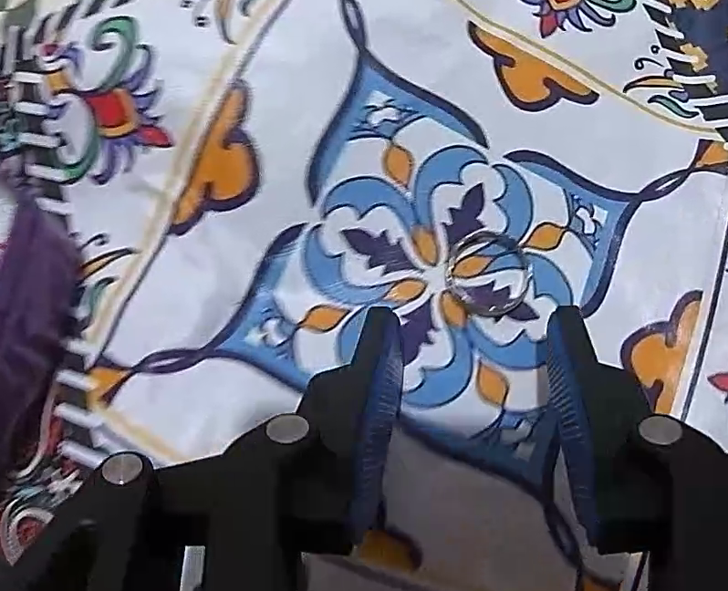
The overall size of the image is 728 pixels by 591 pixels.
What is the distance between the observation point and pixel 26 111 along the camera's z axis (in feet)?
0.460

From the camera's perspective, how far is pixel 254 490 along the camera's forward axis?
74 millimetres

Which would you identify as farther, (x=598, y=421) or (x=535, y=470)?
(x=535, y=470)

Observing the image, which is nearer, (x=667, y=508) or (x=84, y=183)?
(x=667, y=508)

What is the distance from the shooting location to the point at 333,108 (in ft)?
0.453

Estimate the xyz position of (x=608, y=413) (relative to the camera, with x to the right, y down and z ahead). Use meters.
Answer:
(0.038, 0.021, 0.084)

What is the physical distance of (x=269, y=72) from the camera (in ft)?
0.444

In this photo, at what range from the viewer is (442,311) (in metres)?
0.140

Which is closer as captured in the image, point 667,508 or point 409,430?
point 667,508

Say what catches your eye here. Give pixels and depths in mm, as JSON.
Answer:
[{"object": "patchwork-print bedspread", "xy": [382, 34], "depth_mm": 138}, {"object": "purple heart-shaped box", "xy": [10, 326], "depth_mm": 111}]

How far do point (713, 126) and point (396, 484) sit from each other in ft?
0.446

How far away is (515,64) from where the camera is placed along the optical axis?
0.144 metres

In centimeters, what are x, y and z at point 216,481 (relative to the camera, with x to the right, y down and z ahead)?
(-2.4, 2.9, 8.3)

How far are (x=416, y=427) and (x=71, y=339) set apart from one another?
0.091 m

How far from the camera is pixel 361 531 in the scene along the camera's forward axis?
3.12 inches

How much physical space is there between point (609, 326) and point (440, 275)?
0.046 metres

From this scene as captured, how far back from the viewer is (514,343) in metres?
0.136

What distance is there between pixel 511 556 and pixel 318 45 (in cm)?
13.5
